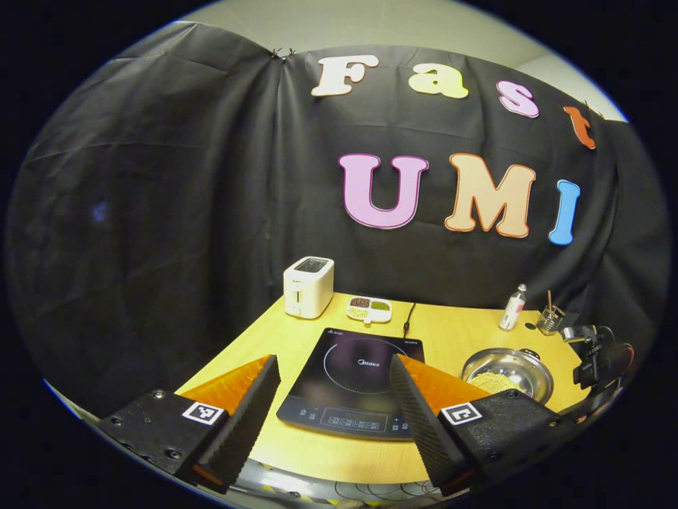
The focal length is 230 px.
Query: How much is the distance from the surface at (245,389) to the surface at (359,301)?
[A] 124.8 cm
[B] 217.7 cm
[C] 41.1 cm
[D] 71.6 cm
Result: D
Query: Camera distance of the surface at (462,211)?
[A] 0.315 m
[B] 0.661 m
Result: B
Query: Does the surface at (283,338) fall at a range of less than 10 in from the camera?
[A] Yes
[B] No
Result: B
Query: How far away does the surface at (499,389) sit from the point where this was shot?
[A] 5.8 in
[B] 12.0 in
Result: B
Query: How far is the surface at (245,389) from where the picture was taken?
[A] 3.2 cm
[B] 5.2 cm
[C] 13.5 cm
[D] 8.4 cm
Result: D
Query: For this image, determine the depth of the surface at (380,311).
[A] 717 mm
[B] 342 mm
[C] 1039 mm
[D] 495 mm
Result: A
